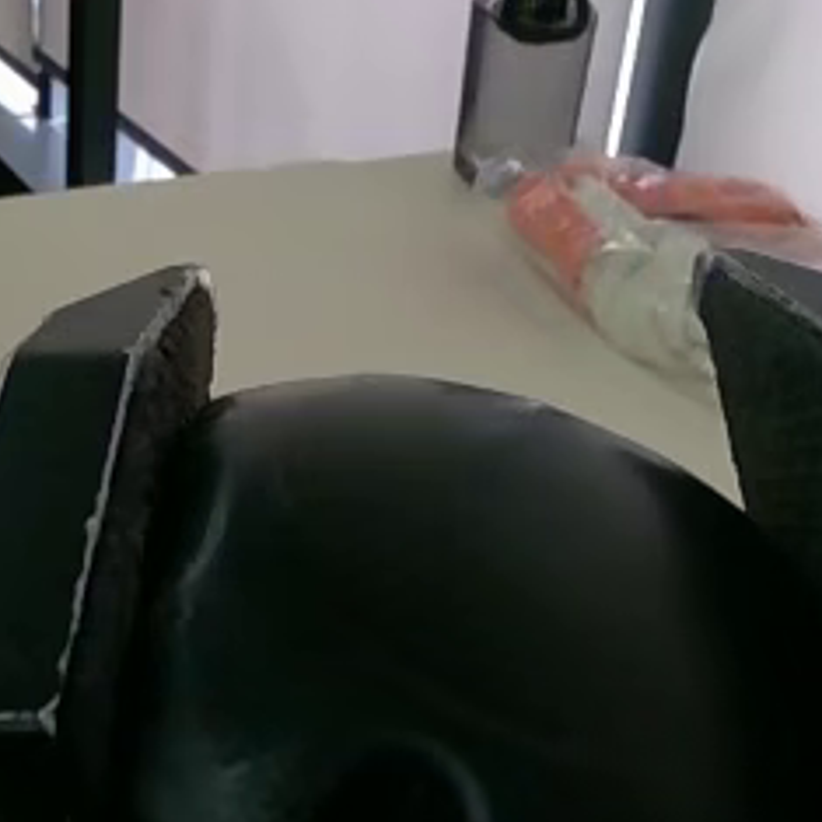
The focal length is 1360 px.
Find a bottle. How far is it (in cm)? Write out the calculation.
Pixel: (526, 61)
Opposite edges: (472, 31), (590, 45)
Size in pixels = √((590 − 472)² + (45 − 31)²) = 119 px
Actual size ≈ 8.3 cm
Depth = focal length × actual size ÷ size in pixels = 1360 × 8.3 ÷ 119 = 94.9 cm
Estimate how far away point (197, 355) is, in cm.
9.1
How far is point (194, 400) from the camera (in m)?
0.09
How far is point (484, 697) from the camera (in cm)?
6.4
